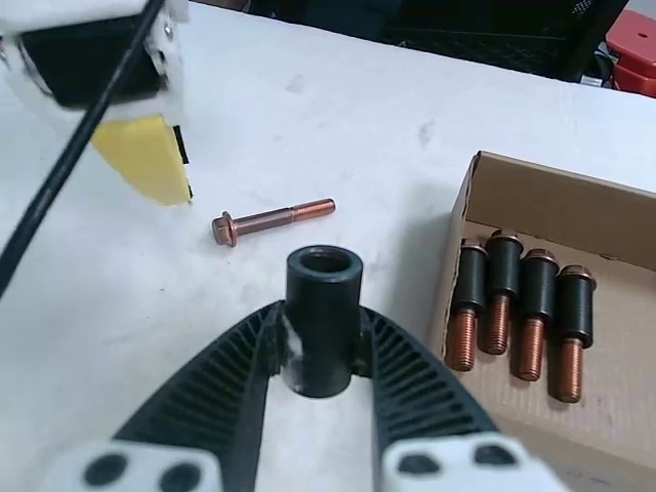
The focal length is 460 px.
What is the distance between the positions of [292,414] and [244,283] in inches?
2.96

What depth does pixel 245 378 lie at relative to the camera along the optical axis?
0.332 feet

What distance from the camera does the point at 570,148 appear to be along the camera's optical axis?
344mm

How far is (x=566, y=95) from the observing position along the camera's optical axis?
39.0 cm

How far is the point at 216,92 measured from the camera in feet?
1.17

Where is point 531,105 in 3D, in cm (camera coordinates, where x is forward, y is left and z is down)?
(37.7, -15.7, -11.5)

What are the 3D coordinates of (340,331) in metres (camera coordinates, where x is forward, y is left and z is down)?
(0.121, -0.001, 0.022)

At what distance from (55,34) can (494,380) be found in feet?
0.71

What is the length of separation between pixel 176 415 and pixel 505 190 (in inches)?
8.78

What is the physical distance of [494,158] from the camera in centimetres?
25.0

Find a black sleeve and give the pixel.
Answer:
(323, 271)

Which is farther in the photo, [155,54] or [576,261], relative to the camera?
[576,261]

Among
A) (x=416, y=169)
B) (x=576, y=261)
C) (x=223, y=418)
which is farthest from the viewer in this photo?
(x=416, y=169)

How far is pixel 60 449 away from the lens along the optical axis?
189mm

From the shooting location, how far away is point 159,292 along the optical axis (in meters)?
0.24

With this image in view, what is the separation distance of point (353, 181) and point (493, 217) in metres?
0.09

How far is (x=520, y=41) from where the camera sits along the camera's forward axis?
605 mm

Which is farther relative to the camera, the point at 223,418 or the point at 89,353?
the point at 89,353
